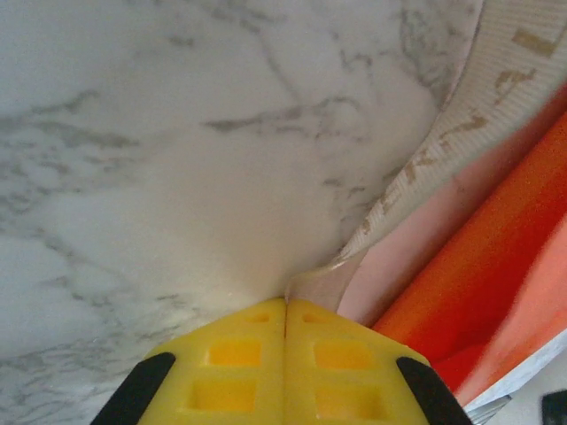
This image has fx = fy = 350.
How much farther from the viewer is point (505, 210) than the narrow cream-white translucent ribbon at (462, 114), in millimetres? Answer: roughly 26 mm
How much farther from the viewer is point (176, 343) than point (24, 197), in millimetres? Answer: roughly 22 mm
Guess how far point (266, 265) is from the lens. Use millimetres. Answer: roughly 78 mm
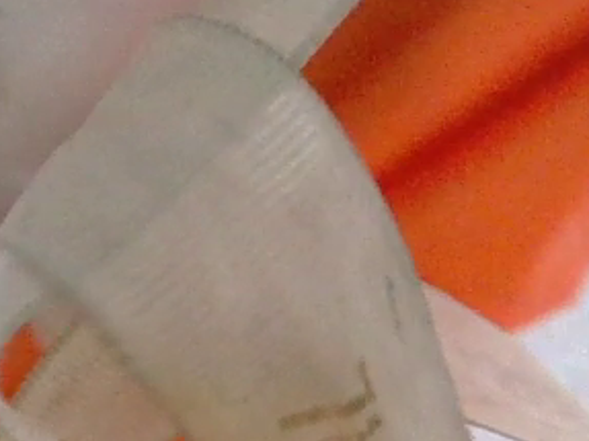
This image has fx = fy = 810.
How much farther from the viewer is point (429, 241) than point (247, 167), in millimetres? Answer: roughly 49 mm
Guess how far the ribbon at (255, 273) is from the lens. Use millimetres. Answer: roughly 71 mm
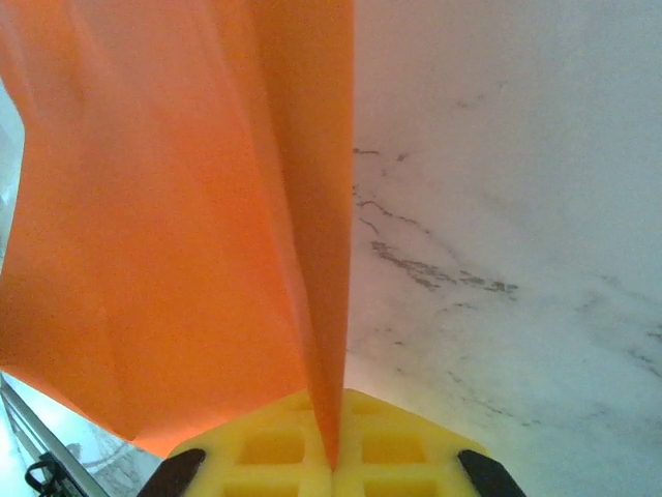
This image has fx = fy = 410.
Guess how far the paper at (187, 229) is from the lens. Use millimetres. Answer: roughly 118 mm
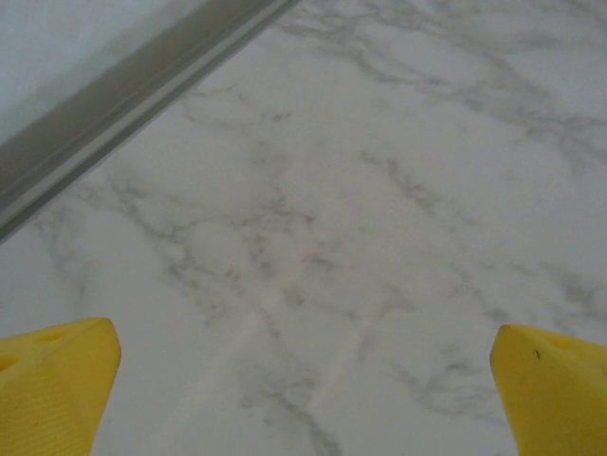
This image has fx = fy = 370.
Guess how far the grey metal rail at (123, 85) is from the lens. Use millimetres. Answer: roughly 311 mm
